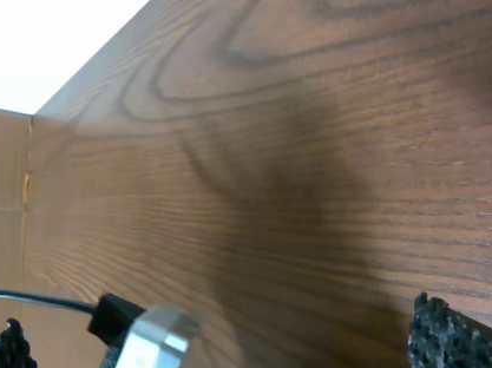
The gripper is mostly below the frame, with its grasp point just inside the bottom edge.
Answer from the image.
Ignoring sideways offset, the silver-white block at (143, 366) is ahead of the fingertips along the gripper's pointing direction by 4.4 cm.
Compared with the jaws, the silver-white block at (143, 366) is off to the left.
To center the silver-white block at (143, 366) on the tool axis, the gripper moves 2.6 cm left and 5.2 cm down.
